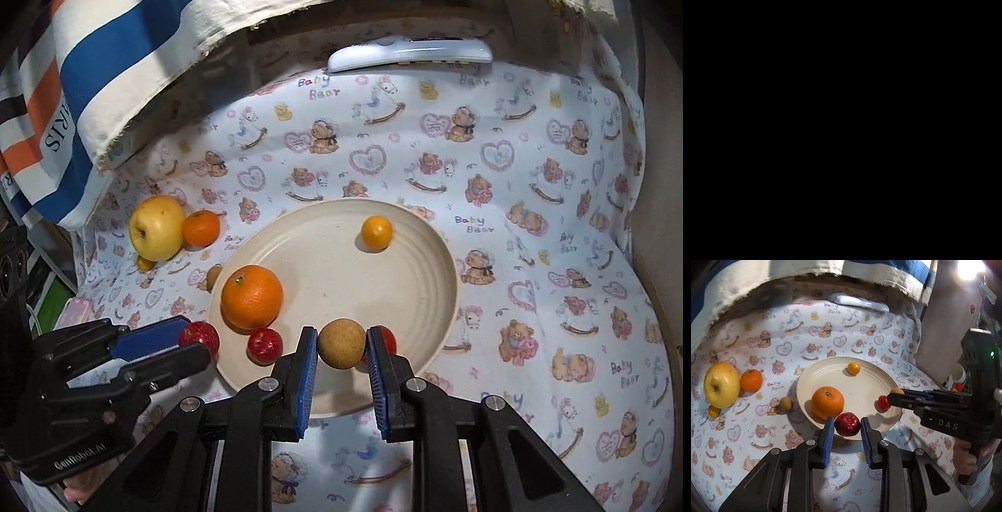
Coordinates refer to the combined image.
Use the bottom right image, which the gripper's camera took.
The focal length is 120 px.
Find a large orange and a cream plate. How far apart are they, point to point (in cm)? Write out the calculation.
Large orange: at (827, 402), depth ≈ 15.9 cm
Cream plate: at (866, 384), depth ≈ 25.3 cm
Offset in the image plane ≈ 7.4 cm
Depth offset = 25.3 - 15.9 = 9.4 cm
Distance = sqrt(offset in the image plane^2 + depth offset^2) = sqrt(7.4^2 + 9.4^2) = 12.0 cm
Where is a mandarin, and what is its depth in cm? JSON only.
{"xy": [751, 380], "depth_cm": 17.2}
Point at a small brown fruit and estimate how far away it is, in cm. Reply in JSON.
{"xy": [786, 403], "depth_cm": 17.1}
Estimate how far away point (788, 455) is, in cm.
6.9
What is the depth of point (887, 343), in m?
0.340
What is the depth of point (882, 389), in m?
0.251
